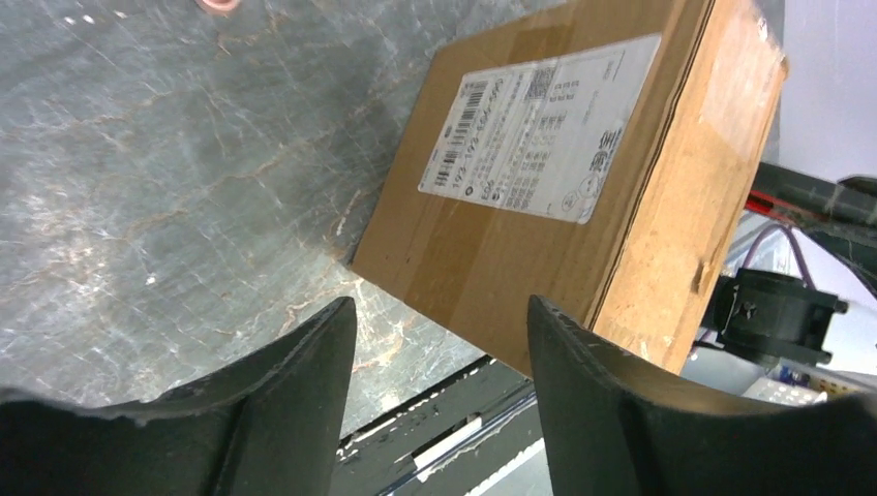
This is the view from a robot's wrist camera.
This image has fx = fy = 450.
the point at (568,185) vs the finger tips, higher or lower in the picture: higher
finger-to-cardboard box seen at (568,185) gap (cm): 6.9
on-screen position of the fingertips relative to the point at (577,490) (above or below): above
